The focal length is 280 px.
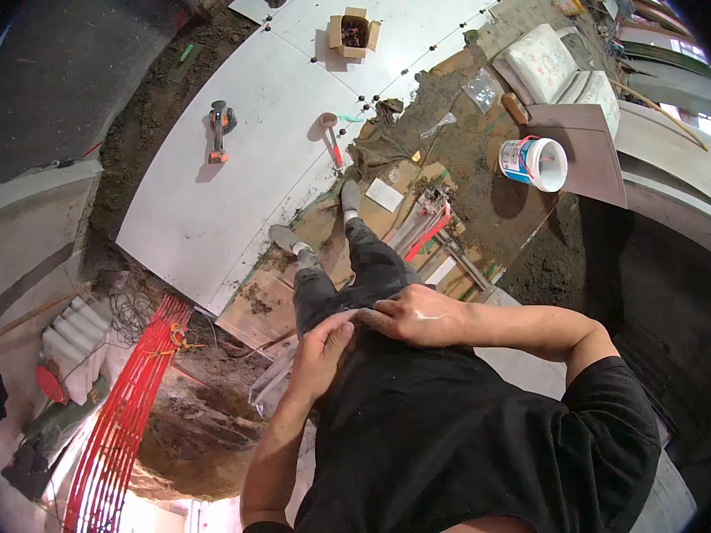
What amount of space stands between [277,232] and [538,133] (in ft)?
6.50

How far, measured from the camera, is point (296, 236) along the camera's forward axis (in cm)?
150.8

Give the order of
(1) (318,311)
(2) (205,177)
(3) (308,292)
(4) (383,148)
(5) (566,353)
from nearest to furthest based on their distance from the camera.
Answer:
(5) (566,353), (1) (318,311), (3) (308,292), (2) (205,177), (4) (383,148)

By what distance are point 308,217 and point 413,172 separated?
0.66m

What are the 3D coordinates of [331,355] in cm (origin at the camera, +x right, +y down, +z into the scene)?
(-3.4, 13.0, 38.7)

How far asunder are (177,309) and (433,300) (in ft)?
6.07

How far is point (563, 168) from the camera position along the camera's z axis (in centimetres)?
135.7

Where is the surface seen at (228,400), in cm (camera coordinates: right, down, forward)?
(-114.4, 120.9, 207.7)

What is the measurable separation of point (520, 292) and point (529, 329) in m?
2.21

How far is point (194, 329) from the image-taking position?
1.71 meters

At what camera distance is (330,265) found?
1638 mm

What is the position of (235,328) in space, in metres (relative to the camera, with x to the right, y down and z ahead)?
(-0.811, 0.418, 1.700)

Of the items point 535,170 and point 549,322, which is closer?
point 549,322

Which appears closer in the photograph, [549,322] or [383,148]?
[549,322]

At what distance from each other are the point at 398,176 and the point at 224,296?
4.196 ft

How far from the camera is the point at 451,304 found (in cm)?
36.7

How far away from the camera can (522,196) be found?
184.9 centimetres

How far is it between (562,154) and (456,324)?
1.76 metres

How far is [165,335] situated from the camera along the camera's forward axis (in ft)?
5.17

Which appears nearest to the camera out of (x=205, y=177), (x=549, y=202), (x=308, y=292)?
(x=308, y=292)

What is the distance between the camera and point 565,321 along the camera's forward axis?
33.2cm

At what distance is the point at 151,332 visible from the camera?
148.7 centimetres
